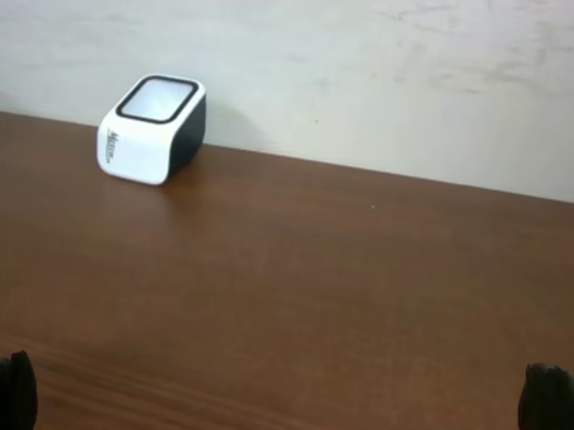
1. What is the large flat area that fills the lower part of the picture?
It is a brown surface that resembles a wooden tabletop.
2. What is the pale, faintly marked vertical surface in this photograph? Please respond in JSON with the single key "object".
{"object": "wall"}
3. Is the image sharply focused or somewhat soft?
The image is somewhat soft, with fine details appearing slightly blurred.
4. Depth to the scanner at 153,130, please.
51.4 cm.
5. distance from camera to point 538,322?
39.5 cm.
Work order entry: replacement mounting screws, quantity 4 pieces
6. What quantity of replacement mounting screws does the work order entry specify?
The work order entry specifies 4 pieces.
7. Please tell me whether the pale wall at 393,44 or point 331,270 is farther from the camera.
The pale wall at 393,44.
